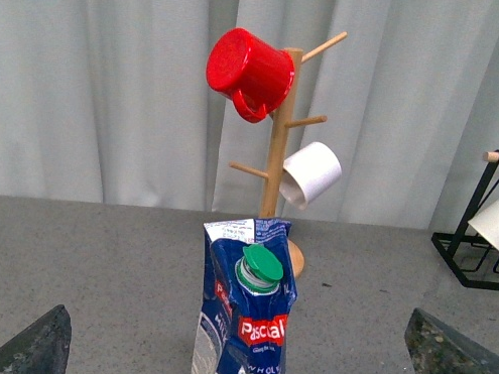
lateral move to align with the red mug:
right: 4 cm
